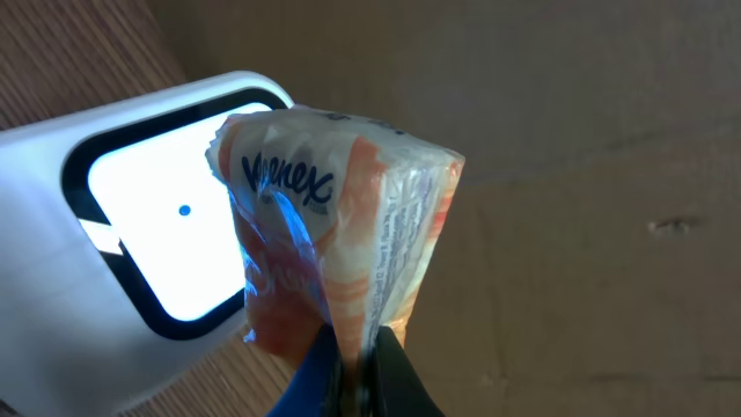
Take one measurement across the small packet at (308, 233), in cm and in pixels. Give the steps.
Actual size ≈ 4.8 cm
Edges: (233, 207), (423, 273)
Size in the image = sqrt((423 - 233)^2 + (273 - 207)^2) = 201 px
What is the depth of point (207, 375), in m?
0.195
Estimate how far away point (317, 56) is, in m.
0.205
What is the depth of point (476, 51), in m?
0.175
